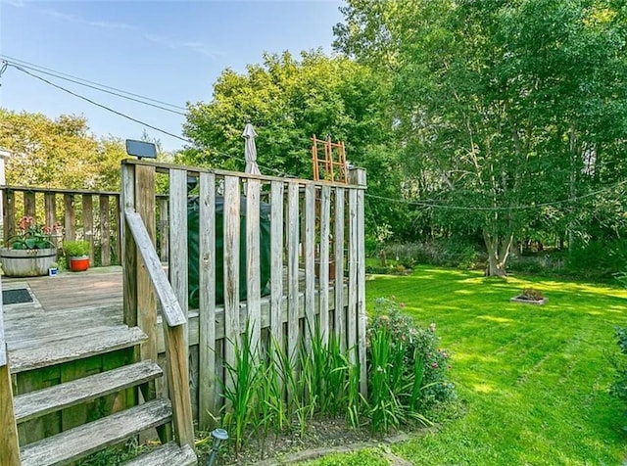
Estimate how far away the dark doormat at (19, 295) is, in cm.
298.4
